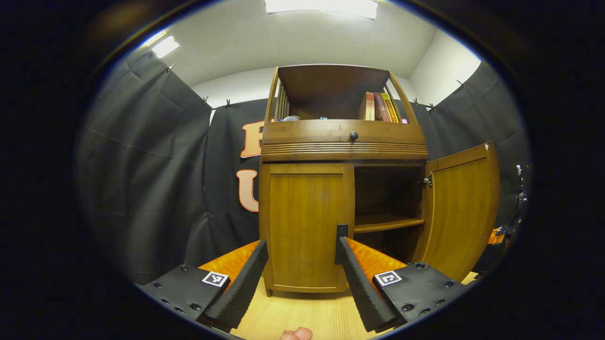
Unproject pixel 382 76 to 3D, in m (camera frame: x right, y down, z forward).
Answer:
(0.430, -0.580, 0.559)

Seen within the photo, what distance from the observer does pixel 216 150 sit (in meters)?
0.968

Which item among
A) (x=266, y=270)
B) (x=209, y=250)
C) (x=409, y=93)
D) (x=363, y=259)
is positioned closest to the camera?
(x=363, y=259)

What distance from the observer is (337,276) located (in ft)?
1.196

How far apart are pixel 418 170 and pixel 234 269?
0.588 m

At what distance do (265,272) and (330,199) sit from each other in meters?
0.352

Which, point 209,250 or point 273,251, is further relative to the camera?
point 209,250

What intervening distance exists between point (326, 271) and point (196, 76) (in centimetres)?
305.8

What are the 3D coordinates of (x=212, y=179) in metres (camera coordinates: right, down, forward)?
(-0.613, 0.057, 0.918)

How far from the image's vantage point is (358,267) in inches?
3.64

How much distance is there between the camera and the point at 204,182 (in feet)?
2.927

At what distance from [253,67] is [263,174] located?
226.0 cm

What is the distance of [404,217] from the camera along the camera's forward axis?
17.75 inches

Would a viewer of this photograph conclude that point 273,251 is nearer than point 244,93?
Yes

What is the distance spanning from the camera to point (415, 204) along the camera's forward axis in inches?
17.11

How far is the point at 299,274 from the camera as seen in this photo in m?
0.380

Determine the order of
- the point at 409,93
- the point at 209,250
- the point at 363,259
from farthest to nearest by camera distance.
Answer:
1. the point at 409,93
2. the point at 209,250
3. the point at 363,259

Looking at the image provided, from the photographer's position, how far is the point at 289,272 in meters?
0.384

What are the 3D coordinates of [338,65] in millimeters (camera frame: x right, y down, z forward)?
(182, -593, 550)

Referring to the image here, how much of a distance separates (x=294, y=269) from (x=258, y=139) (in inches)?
35.01

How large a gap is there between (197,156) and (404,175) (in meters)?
1.215

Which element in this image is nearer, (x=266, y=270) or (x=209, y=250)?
(x=266, y=270)

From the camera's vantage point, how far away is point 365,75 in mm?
580
